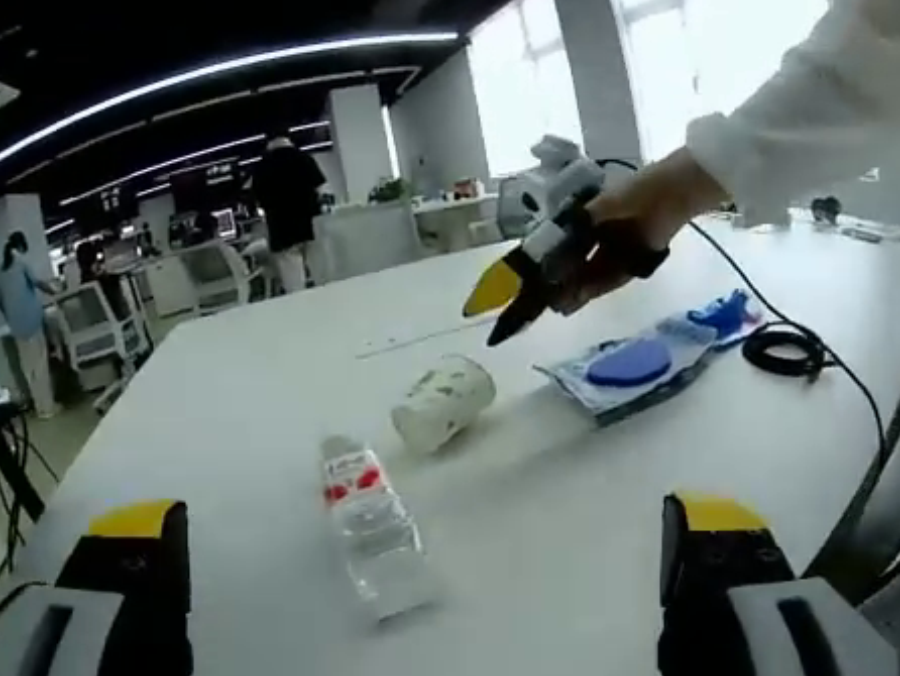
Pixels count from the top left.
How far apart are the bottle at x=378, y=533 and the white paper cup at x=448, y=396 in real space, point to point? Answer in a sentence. A straight line from the bottle at x=378, y=533 to the white paper cup at x=448, y=396 would be 160 millimetres long.
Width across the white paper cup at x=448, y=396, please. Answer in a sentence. The width of the white paper cup at x=448, y=396 is 60 millimetres.
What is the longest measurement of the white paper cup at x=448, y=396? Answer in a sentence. Measured end to end, the white paper cup at x=448, y=396 is approximately 99 millimetres.
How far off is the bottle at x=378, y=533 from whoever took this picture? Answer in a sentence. The scene depth at the bottle at x=378, y=533 is 229 millimetres.
